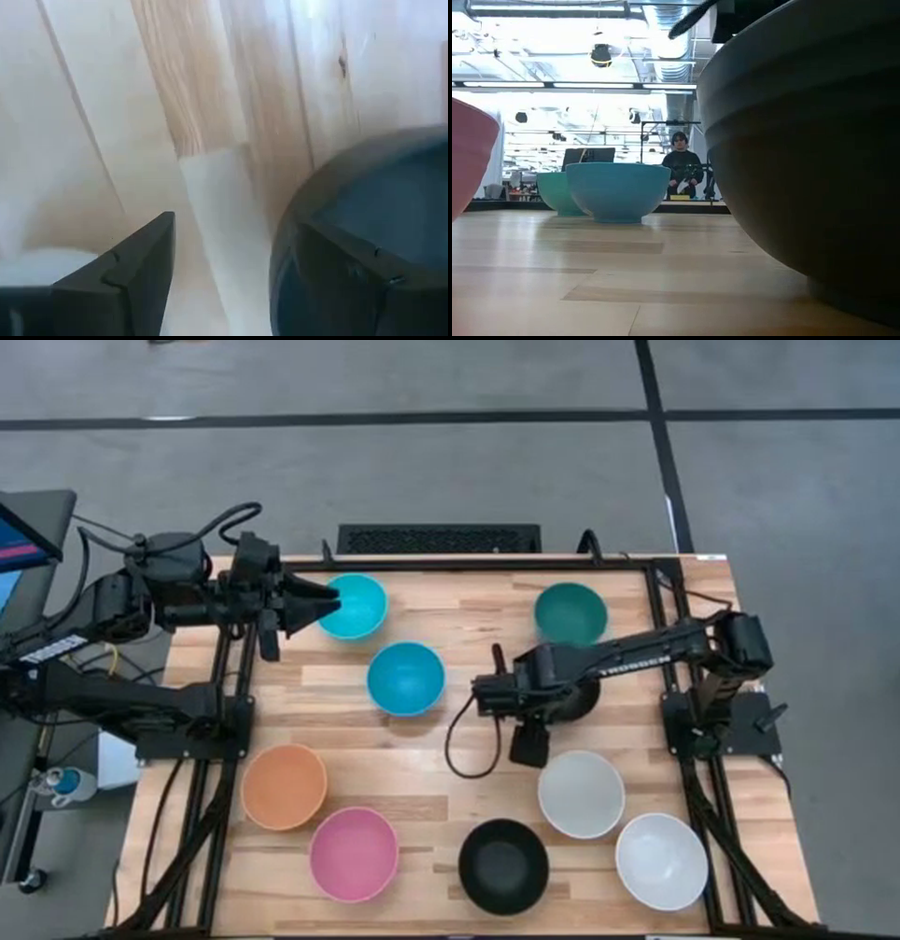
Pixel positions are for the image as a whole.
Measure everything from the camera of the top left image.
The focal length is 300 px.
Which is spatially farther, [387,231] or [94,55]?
[387,231]

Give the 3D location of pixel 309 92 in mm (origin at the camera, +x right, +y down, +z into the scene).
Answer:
(48, -43, 175)

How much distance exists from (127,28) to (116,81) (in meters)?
0.028

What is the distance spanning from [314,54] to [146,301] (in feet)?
0.497

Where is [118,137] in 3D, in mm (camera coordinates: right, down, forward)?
(-63, -18, 175)

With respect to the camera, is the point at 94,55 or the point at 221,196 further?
the point at 221,196

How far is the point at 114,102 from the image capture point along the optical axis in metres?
0.168

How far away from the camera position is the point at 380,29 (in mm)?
167

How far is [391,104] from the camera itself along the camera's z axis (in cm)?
18.1

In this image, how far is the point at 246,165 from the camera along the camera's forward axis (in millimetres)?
187

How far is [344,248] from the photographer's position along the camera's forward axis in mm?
77

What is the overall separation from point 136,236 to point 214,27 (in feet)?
0.407

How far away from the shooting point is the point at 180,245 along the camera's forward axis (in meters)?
0.203

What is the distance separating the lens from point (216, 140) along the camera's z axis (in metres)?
0.180

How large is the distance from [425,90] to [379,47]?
0.128 feet

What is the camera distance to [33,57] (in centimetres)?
15.7
